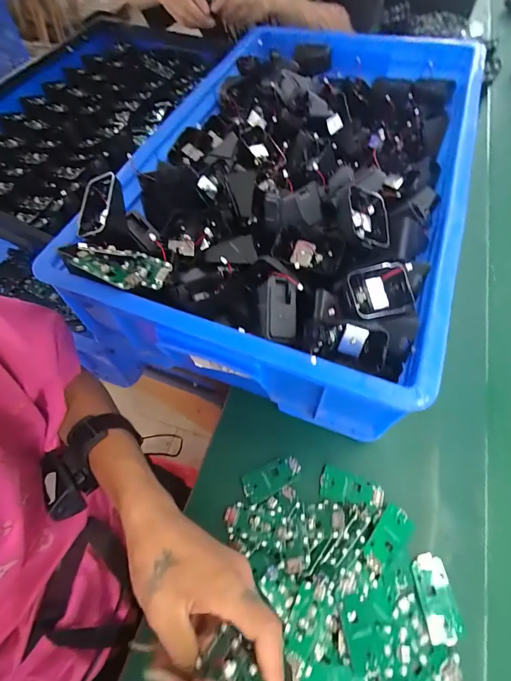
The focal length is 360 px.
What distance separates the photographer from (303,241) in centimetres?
38.1

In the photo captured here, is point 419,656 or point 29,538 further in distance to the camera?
point 29,538

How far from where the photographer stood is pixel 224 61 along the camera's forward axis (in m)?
0.59

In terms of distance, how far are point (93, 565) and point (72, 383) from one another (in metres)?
0.22

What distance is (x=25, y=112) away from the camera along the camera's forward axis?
739 mm

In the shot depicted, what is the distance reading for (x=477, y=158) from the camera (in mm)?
663

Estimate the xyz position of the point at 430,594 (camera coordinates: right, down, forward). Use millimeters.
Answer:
(160, 233, 327)

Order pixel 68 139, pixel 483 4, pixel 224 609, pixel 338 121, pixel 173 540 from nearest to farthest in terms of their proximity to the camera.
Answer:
pixel 224 609 → pixel 173 540 → pixel 338 121 → pixel 68 139 → pixel 483 4

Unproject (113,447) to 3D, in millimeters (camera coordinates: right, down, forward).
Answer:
(-131, 99, 334)

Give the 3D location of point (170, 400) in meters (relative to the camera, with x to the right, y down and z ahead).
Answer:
(-0.265, 0.188, 1.121)

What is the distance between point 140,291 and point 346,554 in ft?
1.02

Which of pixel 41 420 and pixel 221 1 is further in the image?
pixel 221 1

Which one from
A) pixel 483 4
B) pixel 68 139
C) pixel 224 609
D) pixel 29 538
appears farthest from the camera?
pixel 483 4

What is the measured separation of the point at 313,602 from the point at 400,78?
0.78 meters

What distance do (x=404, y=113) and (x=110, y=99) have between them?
612 mm

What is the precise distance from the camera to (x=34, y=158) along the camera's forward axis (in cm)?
67.2

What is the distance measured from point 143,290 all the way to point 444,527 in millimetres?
380

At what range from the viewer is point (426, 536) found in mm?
352

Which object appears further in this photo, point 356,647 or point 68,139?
point 68,139

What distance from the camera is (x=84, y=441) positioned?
0.34 meters

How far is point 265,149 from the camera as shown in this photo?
538 millimetres

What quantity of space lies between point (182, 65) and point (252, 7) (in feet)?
0.68

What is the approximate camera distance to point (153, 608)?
24.9 centimetres
